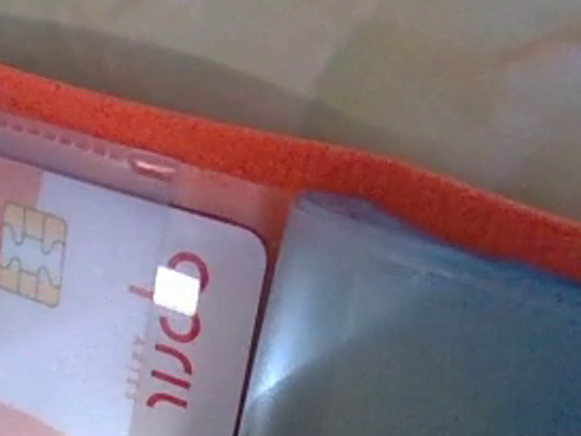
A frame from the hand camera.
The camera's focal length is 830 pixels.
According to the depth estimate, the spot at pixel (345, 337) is 9 cm from the camera.
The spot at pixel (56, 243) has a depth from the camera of 10 cm.
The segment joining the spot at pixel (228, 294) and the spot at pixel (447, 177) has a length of 3 cm.
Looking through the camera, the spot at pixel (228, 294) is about 9 cm away.
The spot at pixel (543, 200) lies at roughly 8 cm from the camera.
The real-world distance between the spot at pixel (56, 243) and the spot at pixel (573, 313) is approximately 6 cm.
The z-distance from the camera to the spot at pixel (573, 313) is 8 cm.
